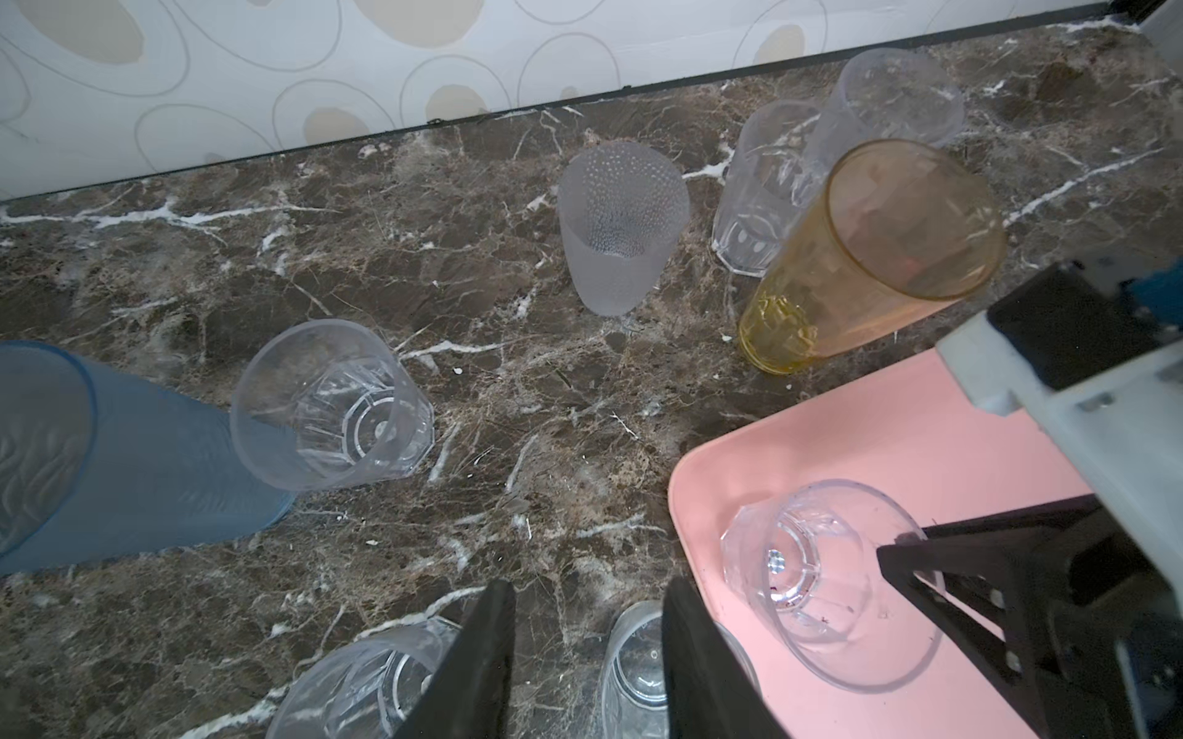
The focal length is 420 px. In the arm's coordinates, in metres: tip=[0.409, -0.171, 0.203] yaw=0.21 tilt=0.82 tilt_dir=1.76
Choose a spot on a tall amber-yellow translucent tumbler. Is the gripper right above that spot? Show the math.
Tall amber-yellow translucent tumbler: at (906, 224)
Spot straight below the gripper: (578, 561)
Gap right in the image ~ 0.171 m
Gap up in the image ~ 0.156 m
Image right, in the arm's axes = (cos(yaw), sin(yaw)) = (cos(0.21), sin(0.21)) = (0.978, 0.208)
Image up, in the arm's axes = (-sin(yaw), cos(yaw)) = (-0.208, 0.978)
Move = gap right * image right + gap up * image up = 0.171 * (0.978, 0.208) + 0.156 * (-0.208, 0.978) = (0.135, 0.188) m
Target = tip + move = (0.409, -0.171) + (0.135, 0.188) = (0.544, 0.017) m
Length of the move = sqrt(0.135**2 + 0.188**2) = 0.231 m
Lined up (within 0.02 m)? 0.231 >= 0.02, so no
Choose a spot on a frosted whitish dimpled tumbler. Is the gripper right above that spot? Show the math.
Frosted whitish dimpled tumbler: at (621, 188)
Spot straight below the gripper: (578, 561)
Gap right in the image ~ 0.028 m
Gap up in the image ~ 0.207 m
Image right, in the arm's axes = (cos(yaw), sin(yaw)) = (cos(0.21), sin(0.21)) = (0.978, 0.208)
Image up, in the arm's axes = (-sin(yaw), cos(yaw)) = (-0.208, 0.978)
Move = gap right * image right + gap up * image up = 0.028 * (0.978, 0.208) + 0.207 * (-0.208, 0.978) = (-0.016, 0.208) m
Target = tip + move = (0.409, -0.171) + (-0.016, 0.208) = (0.393, 0.037) m
Length of the move = sqrt((-0.016)**2 + 0.208**2) = 0.209 m
Lined up (within 0.02 m)? 0.209 >= 0.02, so no
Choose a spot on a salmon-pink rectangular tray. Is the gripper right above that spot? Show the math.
Salmon-pink rectangular tray: at (893, 432)
Spot straight below the gripper: (578, 561)
Gap right in the image ~ 0.228 m
Gap up in the image ~ 0.077 m
Image right, in the arm's axes = (cos(yaw), sin(yaw)) = (cos(0.21), sin(0.21)) = (0.978, 0.208)
Image up, in the arm's axes = (-sin(yaw), cos(yaw)) = (-0.208, 0.978)
Move = gap right * image right + gap up * image up = 0.228 * (0.978, 0.208) + 0.077 * (-0.208, 0.978) = (0.207, 0.123) m
Target = tip + move = (0.409, -0.171) + (0.207, 0.123) = (0.616, -0.048) m
Length of the move = sqrt(0.207**2 + 0.123**2) = 0.241 m
Lined up (within 0.02 m)? 0.241 >= 0.02, so no
